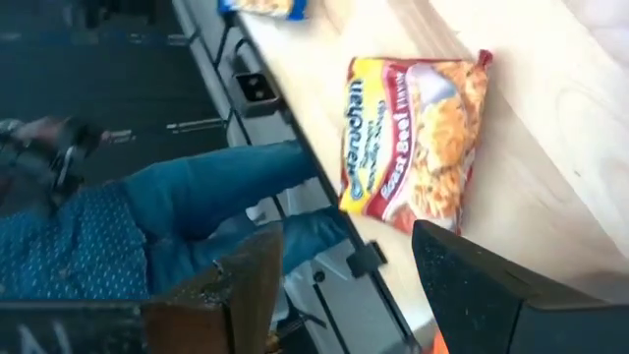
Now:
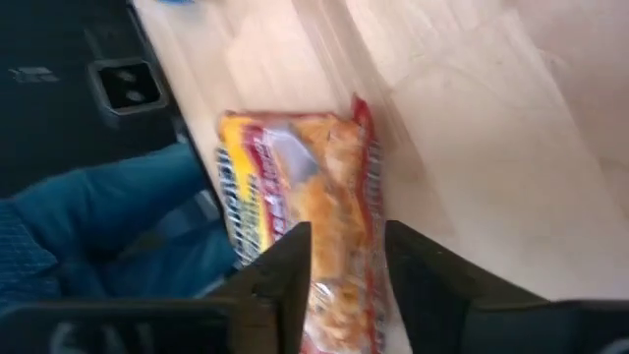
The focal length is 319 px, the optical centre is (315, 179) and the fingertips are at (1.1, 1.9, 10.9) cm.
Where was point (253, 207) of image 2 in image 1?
[377, 125]
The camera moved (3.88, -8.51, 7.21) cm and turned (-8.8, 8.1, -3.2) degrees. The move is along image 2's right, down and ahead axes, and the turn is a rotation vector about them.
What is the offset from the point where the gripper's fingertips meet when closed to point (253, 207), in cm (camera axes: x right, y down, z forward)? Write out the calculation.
Match in image 1: (377, 125)
Lens distortion: small
Without the rotation = (377, 125) rotated by (8.8, -8.1, 3.2) degrees = (337, 77)
Disparity in y = 77 - 207 = -130 px
Pixels from centre = 77 - 179 = -102 px
Depth = (focal length * move down - pixels from centre * move ahead) / disparity = (319 * (-8.51) - (-102) * 7.21) / (-130) = (-2714.69 - (-735.42)) / (-130) = -1979.27 / (-130) = 15.2 cm
Right of the camera = (x - centre x) * depth / focal length = (253 - 315) * 15.2 / 319 = -3.0 cm
Down from the camera = (y - centre y) * depth / focal length = (207 - 179) * 15.2 / 319 = 1.3 cm
From the fingertips = (right, down, depth) - fingertips = (-3.0, 1.3, 15.2) - (1.1, 1.9, 10.9) = (-4.1, -0.6, 4.3) cm
Between the fingers? no
